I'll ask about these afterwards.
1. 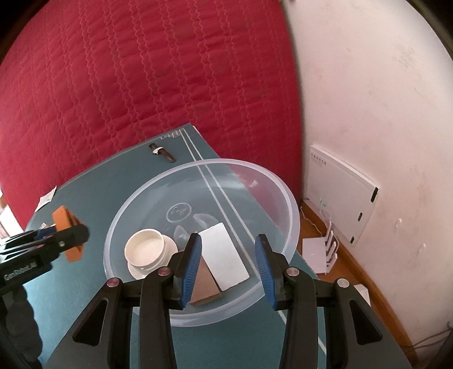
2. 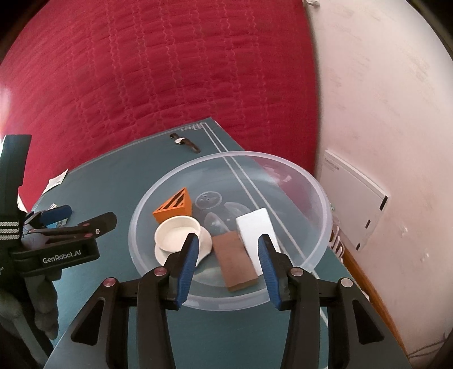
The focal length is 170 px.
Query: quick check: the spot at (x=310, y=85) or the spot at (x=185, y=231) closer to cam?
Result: The spot at (x=185, y=231).
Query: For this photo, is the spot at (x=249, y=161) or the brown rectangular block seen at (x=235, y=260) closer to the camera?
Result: The brown rectangular block seen at (x=235, y=260).
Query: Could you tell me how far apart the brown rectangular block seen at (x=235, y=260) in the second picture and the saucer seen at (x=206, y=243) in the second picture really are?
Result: 3.5 cm.
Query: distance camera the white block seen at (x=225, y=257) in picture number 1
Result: 14.8 cm.
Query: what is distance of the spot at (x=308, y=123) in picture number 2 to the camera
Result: 69.7 cm.
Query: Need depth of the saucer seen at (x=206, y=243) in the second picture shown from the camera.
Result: 16.9 cm.
